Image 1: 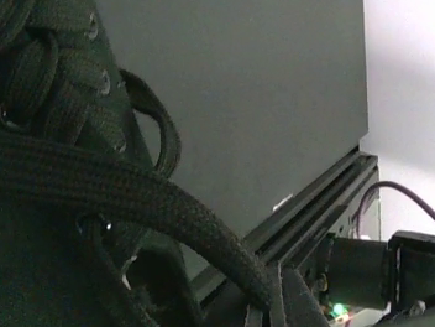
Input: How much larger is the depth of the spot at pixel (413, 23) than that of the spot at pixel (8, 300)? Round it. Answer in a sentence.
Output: The spot at pixel (413, 23) sits 21 inches further back.
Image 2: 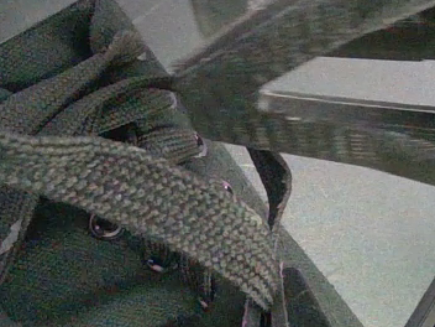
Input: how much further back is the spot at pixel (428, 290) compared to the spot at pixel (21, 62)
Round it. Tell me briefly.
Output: Close to 6 inches.
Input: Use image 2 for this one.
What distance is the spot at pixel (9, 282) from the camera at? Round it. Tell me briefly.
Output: Roughly 5 inches.
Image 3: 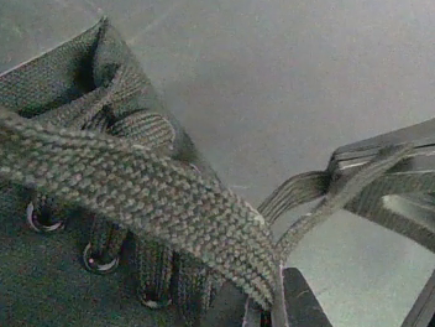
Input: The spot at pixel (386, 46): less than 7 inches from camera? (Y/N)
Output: N.
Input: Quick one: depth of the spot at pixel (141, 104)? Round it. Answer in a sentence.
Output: The camera is 5 inches from the spot at pixel (141, 104).
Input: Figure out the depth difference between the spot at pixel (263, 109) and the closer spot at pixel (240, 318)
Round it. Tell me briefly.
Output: 7 inches, approximately.
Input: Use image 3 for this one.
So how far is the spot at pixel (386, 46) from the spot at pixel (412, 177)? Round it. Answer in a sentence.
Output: I'd say 10 inches.
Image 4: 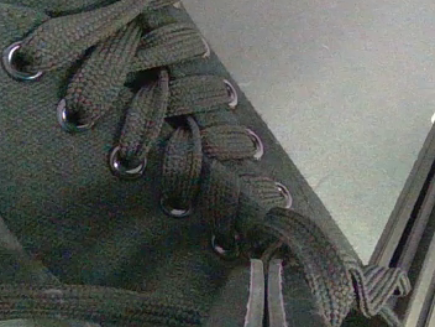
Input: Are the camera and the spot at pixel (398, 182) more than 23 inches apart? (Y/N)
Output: N.
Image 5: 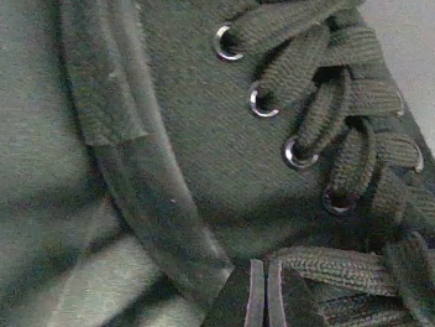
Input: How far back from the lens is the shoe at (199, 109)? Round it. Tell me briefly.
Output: Estimated at 4 inches.
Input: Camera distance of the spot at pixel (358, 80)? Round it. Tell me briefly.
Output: Somewhere near 5 inches.
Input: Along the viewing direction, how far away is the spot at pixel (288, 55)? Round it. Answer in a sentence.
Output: The depth is 4 inches.
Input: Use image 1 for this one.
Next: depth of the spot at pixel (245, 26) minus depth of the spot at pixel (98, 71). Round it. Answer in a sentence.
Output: I'd say 8 inches.
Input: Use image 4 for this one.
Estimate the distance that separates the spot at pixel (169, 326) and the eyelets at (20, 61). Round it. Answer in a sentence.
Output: It comes to 3 inches.
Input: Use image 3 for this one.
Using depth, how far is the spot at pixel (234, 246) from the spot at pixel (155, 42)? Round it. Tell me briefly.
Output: Just about 6 inches.
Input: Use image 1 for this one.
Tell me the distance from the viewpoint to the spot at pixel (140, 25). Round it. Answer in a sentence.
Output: The spot at pixel (140, 25) sits about 9 inches away.
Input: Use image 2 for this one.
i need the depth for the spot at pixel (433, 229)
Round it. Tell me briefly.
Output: Somewhere near 12 inches.
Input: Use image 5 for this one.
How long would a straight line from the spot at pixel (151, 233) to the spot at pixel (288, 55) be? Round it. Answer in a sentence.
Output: They're about 2 inches apart.
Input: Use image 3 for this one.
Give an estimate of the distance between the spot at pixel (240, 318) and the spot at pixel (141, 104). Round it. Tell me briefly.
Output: Best guess: 3 inches.
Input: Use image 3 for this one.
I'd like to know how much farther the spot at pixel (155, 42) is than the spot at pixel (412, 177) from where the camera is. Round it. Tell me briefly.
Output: Approximately 3 inches.
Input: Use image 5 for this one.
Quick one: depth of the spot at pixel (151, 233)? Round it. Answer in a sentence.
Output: That's 5 inches.
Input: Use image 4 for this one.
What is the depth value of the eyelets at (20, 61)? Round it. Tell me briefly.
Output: 4 inches, roughly.
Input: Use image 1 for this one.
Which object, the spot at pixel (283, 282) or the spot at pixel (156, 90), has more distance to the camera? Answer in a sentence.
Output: The farther one is the spot at pixel (156, 90).
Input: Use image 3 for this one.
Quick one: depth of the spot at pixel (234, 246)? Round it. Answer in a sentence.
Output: The depth is 3 inches.
